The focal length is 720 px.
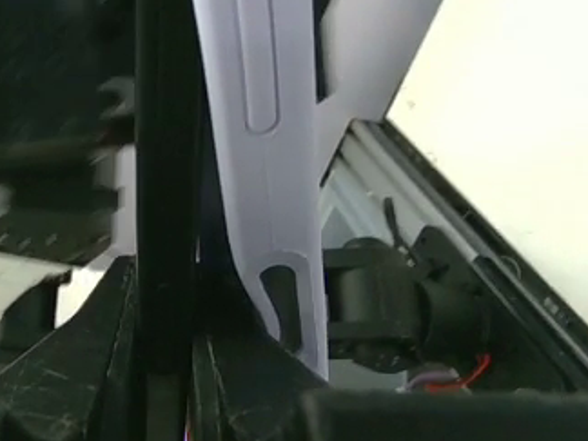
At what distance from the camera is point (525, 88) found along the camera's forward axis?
1.952ft

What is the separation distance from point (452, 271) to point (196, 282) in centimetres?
52.3

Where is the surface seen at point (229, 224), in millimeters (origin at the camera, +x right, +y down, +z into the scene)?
(-9, 0, 103)

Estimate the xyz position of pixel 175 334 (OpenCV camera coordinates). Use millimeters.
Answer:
(-18, 17, 109)

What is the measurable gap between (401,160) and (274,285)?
0.625m

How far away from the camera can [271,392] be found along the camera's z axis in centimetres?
8.1

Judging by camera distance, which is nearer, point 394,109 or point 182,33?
point 182,33

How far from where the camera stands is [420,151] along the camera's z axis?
701mm

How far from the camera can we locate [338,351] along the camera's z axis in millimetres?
524

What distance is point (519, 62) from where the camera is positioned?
0.602m

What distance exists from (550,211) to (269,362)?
1.646 ft

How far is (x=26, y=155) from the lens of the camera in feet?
0.522

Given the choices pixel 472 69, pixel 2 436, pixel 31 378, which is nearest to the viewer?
pixel 2 436

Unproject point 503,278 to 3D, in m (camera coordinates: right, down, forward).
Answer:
(0.158, 0.044, 0.581)

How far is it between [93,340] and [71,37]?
0.084m

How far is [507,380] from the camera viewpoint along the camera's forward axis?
55.8cm

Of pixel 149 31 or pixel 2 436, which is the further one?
pixel 149 31

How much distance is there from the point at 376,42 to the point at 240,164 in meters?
0.695

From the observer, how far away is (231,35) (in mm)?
87

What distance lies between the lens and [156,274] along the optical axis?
10.4 cm

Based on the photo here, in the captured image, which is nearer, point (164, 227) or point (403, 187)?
point (164, 227)

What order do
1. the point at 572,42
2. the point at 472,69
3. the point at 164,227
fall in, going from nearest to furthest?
the point at 164,227 < the point at 572,42 < the point at 472,69

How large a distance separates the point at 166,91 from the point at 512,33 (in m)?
0.574
